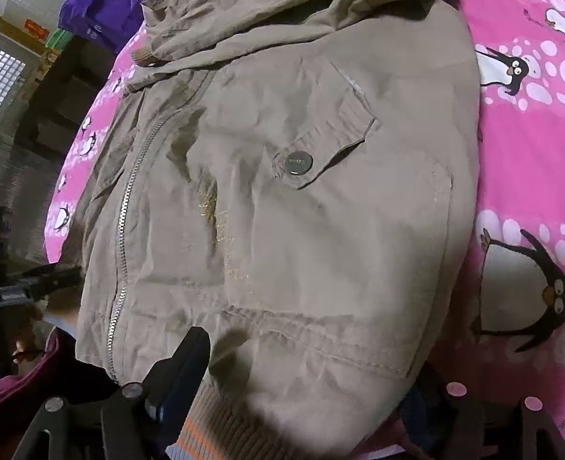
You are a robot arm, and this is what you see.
Question: Is the surface at (439, 425) less than 5 in from the camera? (Y/N)
Answer: Y

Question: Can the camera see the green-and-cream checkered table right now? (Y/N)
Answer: N

Question: Where in the image do you see the jacket, and how far from the camera (in inches)?
Answer: (308, 214), 5.6 in

